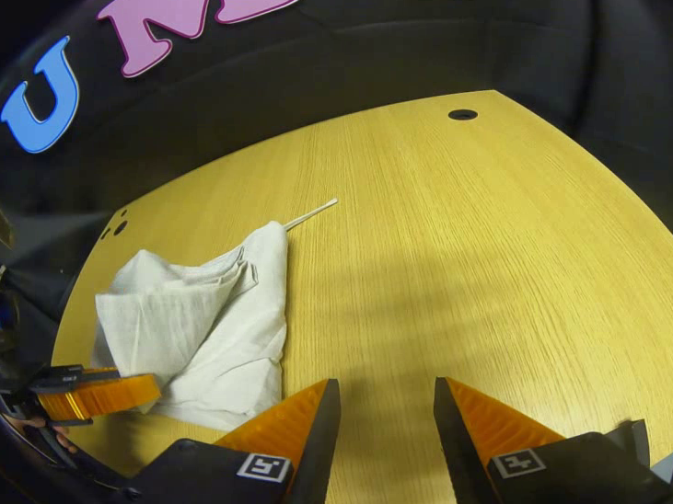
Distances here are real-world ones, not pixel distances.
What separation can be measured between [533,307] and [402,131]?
1.379 feet

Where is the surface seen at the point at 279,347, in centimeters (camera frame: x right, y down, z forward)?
(-5.4, 9.8, 25.5)

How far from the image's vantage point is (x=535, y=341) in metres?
0.185

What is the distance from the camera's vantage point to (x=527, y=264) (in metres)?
0.236

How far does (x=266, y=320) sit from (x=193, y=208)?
0.388m

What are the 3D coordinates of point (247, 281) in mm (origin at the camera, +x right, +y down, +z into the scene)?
(-95, 35, 302)

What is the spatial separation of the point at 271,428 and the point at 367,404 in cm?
12.7

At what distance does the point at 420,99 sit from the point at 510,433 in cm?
69.3

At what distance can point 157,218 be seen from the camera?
0.576m

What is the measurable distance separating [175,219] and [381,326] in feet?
1.604

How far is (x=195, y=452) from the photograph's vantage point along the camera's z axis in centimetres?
6.9

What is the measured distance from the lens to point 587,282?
0.641ft

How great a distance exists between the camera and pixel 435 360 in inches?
8.27

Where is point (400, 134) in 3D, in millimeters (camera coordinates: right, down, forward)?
(108, -239, 480)

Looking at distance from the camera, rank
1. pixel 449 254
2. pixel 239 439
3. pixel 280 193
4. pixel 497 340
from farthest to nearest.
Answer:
pixel 280 193 → pixel 449 254 → pixel 497 340 → pixel 239 439

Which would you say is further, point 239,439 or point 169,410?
point 169,410

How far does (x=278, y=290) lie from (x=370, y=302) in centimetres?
9.2

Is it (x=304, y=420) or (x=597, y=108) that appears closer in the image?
(x=304, y=420)

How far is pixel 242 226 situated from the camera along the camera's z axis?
42.8 cm

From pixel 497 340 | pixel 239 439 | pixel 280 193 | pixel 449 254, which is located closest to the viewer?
pixel 239 439

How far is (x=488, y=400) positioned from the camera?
0.106 metres

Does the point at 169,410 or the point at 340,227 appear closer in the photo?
the point at 169,410

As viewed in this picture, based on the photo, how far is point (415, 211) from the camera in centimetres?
33.6
